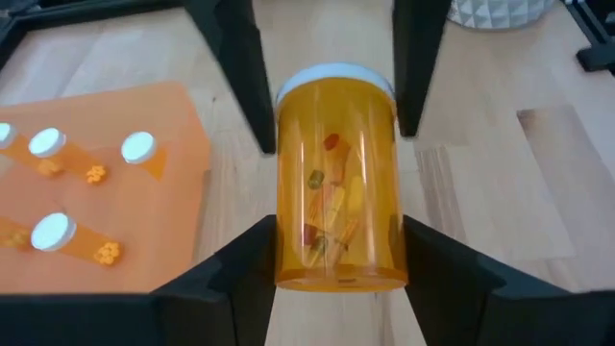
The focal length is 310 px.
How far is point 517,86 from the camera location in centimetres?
28.6

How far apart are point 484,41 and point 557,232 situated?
8.10 inches

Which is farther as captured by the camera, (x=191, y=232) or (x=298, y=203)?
(x=191, y=232)

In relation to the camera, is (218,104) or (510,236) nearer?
(510,236)

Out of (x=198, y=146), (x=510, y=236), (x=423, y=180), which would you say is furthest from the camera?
(x=198, y=146)

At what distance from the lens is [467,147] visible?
0.264 metres

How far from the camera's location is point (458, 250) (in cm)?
7.6

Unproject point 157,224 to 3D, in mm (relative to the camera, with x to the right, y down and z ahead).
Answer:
(-135, 43, 273)

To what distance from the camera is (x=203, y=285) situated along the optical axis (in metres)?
0.060

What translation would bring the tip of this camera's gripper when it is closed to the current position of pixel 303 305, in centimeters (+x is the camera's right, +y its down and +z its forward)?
(-1.5, 7.4, 11.3)

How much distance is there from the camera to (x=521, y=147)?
0.256 metres

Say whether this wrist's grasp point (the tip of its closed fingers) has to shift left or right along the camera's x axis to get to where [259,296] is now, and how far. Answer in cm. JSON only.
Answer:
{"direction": "left", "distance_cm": 2.3}

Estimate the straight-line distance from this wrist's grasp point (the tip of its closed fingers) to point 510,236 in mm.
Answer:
178

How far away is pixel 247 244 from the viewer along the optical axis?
0.081 m

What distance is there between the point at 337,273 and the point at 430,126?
0.776ft

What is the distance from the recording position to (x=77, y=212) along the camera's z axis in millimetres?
294

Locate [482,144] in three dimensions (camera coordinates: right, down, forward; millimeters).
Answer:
(147, -27, 263)

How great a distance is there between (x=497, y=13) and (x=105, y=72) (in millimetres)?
460

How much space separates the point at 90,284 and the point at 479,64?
0.407 metres

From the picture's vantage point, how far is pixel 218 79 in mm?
355

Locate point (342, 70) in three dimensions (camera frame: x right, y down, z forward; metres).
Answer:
(0.010, -0.033, 0.096)

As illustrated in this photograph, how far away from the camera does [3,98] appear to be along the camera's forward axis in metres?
0.399

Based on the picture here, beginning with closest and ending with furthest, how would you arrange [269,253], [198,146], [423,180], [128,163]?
1. [269,253]
2. [423,180]
3. [198,146]
4. [128,163]

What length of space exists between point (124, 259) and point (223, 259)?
0.239m

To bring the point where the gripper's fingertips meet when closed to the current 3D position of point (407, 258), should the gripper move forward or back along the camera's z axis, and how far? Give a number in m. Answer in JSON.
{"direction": "back", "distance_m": 0.018}

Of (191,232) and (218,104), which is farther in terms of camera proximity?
(218,104)

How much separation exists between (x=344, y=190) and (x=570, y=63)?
1.086 feet
